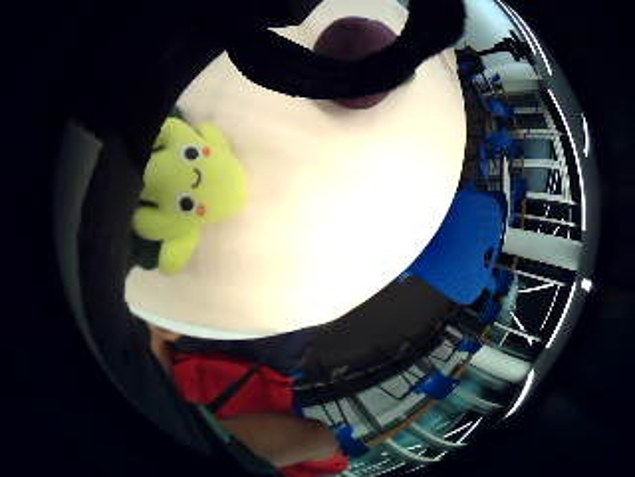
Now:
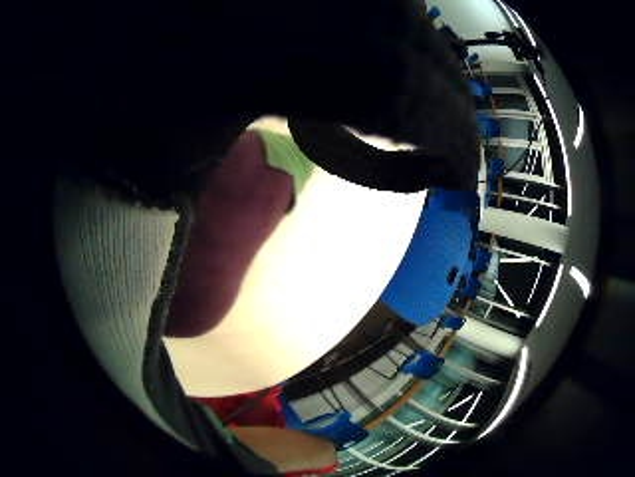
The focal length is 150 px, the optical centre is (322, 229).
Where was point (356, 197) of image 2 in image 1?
[421, 123]
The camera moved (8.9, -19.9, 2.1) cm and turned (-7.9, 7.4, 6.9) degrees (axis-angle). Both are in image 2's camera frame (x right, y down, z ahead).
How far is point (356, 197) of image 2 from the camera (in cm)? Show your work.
In image 1: (421, 123)
Lens distortion: too large to triangulate
Estimated depth ≈ 16.8 cm
